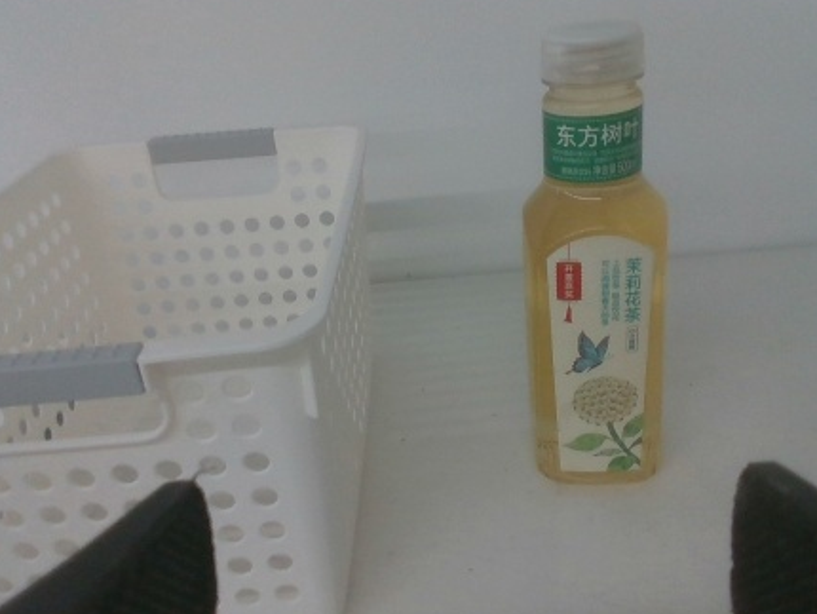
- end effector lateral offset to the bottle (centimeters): 5 to the right
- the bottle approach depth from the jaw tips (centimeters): 23
